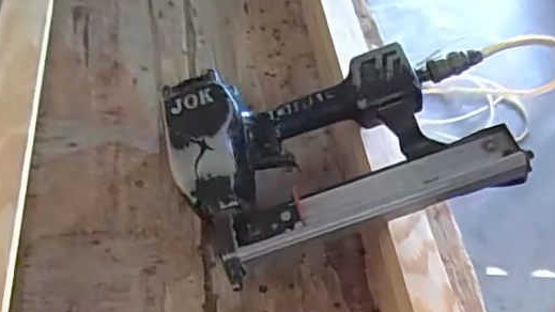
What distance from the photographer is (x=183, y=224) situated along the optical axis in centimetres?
57.2

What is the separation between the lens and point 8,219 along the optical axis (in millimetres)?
421

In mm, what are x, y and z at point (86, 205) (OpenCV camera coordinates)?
(-184, 48, 575)

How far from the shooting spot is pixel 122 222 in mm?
567

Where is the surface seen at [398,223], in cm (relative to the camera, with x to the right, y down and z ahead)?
(10.4, 5.8, 51.4)

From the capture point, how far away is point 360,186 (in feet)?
1.69

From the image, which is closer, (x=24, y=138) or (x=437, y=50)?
(x=24, y=138)

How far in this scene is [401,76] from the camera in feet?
1.78

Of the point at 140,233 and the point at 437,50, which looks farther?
the point at 437,50

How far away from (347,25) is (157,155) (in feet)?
0.81

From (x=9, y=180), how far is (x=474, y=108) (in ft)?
4.95

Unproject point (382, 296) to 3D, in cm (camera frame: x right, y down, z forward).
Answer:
(8.9, 11.9, 50.7)

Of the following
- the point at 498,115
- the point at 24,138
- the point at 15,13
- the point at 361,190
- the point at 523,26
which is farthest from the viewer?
the point at 523,26

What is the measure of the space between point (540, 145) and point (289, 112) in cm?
146.2

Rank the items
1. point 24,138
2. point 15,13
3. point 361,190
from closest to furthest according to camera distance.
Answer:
point 24,138 < point 361,190 < point 15,13

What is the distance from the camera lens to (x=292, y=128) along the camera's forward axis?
0.56 metres

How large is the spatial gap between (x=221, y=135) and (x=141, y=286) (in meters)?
0.15

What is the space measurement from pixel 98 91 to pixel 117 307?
0.27 metres

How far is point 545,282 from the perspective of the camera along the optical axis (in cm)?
140.9

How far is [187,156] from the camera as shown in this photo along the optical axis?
53.8 centimetres

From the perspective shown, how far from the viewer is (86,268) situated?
0.53 meters

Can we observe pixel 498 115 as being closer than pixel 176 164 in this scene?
No

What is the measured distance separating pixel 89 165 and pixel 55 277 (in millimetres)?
125
